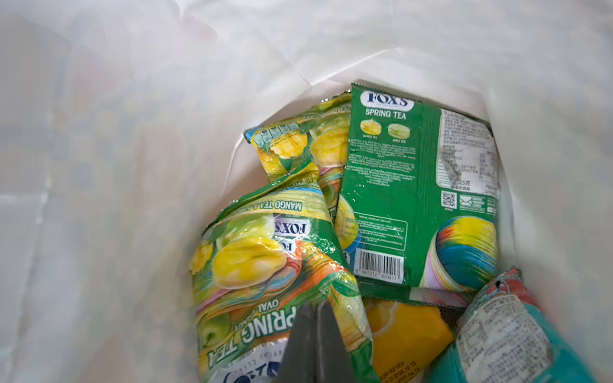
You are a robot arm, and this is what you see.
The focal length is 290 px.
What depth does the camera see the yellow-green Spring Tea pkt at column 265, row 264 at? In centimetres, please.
I'd say 21.1 cm.
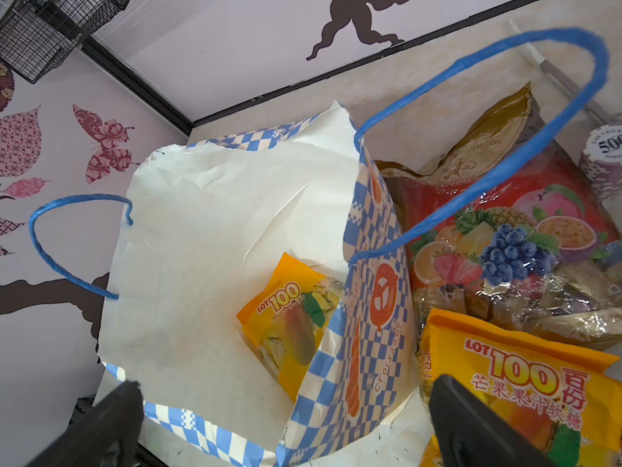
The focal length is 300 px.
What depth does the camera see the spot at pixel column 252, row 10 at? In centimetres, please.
I'd say 56.5 cm.
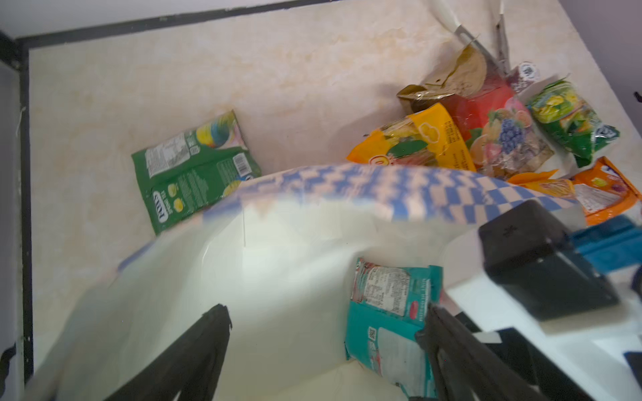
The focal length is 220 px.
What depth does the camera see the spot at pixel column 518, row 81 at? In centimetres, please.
I'd say 39.4 cm.
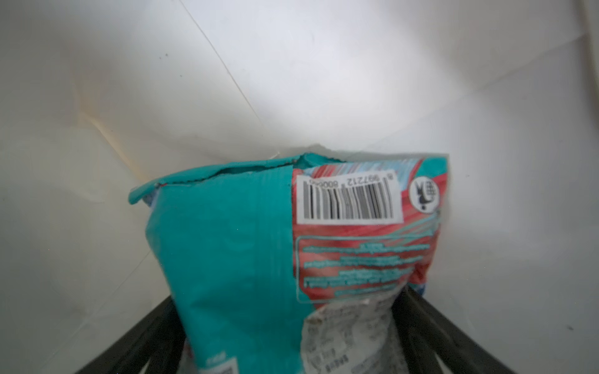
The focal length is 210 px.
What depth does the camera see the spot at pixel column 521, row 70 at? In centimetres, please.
I'd say 6.3 cm.
